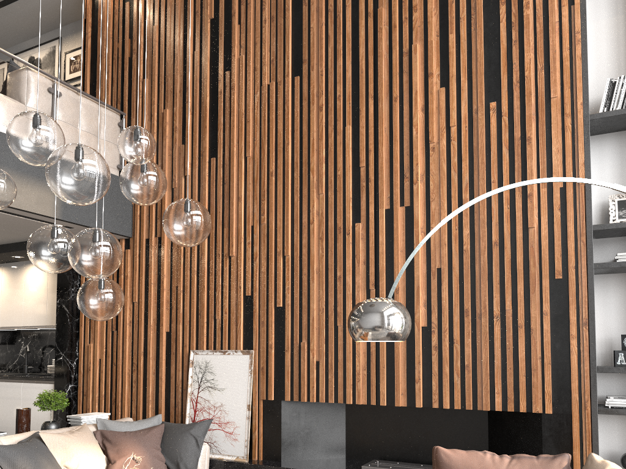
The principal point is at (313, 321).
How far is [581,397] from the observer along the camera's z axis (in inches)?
146

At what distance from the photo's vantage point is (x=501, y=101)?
4.05 meters

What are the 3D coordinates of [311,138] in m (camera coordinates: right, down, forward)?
(-0.01, -1.62, 4.73)

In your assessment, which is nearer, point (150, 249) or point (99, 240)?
point (99, 240)

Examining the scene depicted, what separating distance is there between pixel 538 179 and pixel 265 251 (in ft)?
8.85

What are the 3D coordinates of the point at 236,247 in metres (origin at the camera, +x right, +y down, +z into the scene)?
(-0.72, -0.70, 5.05)

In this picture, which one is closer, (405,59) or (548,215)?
(548,215)

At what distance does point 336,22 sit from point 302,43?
0.35 meters

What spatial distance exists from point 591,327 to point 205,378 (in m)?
3.31

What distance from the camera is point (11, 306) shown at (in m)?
6.62

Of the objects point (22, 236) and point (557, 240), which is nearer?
point (557, 240)

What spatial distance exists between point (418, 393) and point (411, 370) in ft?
0.64

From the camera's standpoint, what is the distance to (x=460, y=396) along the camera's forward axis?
405 centimetres

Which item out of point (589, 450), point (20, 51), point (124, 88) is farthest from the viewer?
point (20, 51)

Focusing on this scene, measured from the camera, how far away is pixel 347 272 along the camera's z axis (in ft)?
14.8

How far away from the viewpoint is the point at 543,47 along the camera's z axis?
3.90m

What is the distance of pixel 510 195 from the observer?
398 cm

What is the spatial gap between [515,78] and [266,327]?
111 inches

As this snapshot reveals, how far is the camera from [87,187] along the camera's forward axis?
6.67ft

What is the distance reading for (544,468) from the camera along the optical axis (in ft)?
9.52

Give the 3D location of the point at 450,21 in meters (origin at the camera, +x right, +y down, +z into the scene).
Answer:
(1.08, -2.37, 4.21)

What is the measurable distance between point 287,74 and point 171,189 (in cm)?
162

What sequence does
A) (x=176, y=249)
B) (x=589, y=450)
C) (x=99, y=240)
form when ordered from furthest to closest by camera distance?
(x=176, y=249), (x=589, y=450), (x=99, y=240)
